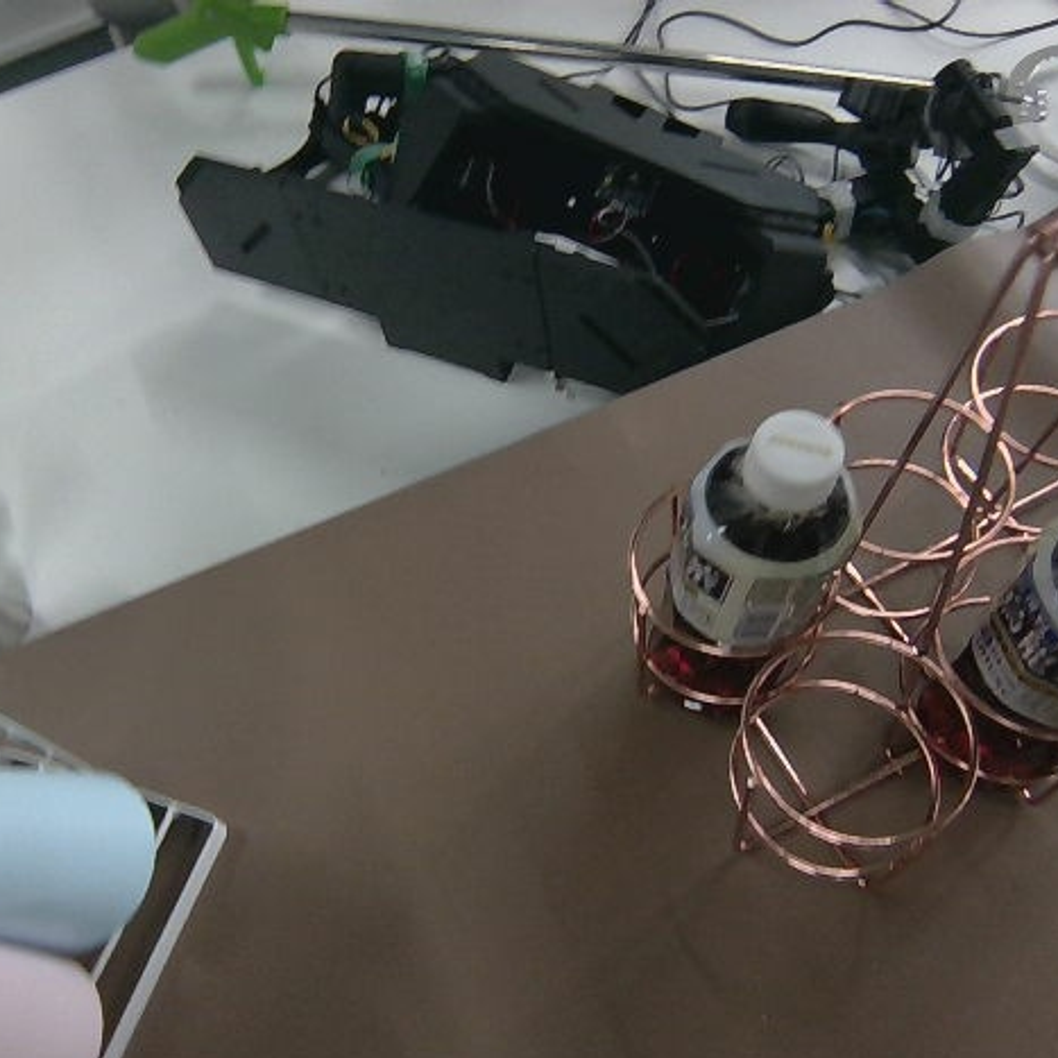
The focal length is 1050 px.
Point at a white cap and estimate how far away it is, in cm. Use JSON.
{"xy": [791, 465], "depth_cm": 36.9}
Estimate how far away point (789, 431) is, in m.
0.37
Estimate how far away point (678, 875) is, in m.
0.50
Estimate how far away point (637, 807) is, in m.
0.52
